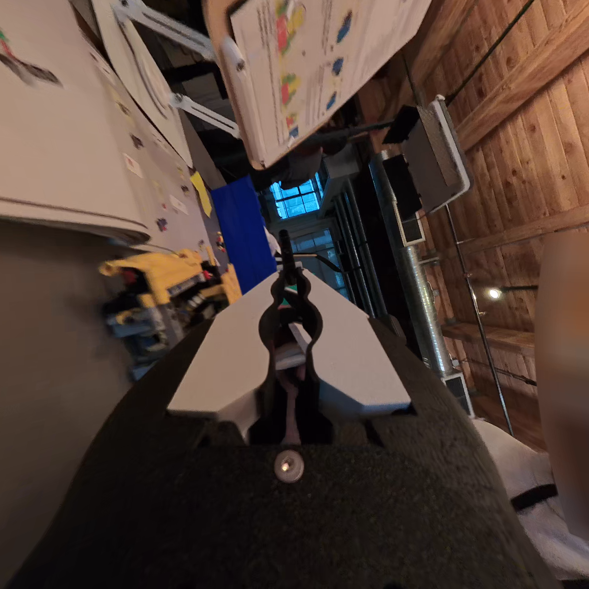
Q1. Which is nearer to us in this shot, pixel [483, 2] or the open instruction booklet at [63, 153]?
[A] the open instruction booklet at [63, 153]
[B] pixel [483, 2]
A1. A

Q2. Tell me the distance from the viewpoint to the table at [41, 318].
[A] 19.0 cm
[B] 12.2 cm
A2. B

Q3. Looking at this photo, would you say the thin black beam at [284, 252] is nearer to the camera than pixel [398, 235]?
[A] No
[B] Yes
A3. B

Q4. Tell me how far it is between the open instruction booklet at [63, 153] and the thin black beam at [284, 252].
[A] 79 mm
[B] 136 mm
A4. B

